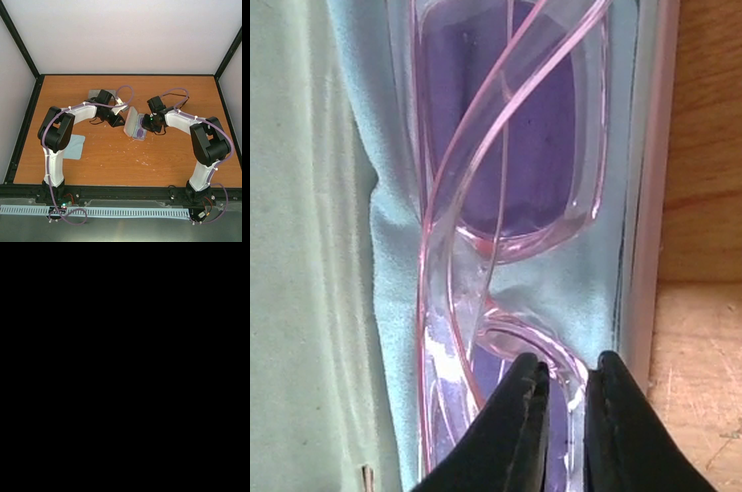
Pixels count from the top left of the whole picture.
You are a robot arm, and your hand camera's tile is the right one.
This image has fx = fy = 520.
left or right from the jaws to the light-blue cloth at (389, 264)	Left.
remaining stroke from fingertips to the light-blue cloth at (389, 264)	3.1 cm.
